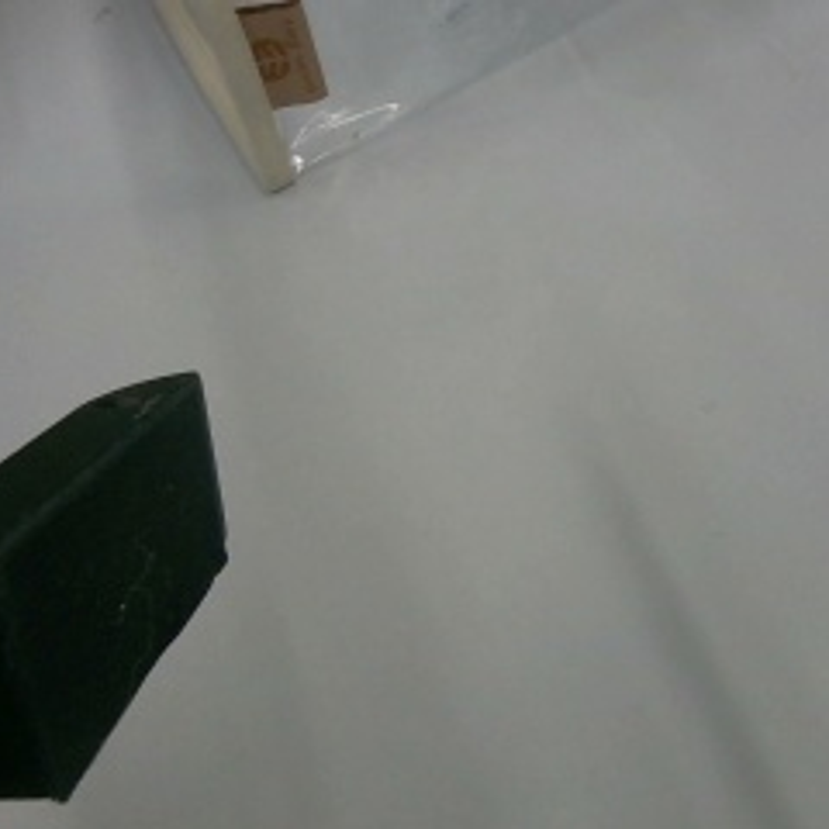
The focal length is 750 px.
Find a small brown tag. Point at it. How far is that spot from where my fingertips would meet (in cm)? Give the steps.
Where the fingertips would meet: at (582, 471), depth ≈ 11.2 cm
Small brown tag: at (278, 32), depth ≈ 20.1 cm
Forward = object depth - fingertip depth = 20.1 - 11.2 = 8.9 cm
Right of the fingertips ≈ -7.5 cm
Down from the fingertips ≈ -11.2 cm
Total distance = √(forward² + right² + down²) = √(8.9² + (-7.5)² + (-11.2)²) = 16.2 cm
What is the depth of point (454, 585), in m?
0.187
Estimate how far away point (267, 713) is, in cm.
17.9
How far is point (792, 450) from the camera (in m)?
0.194
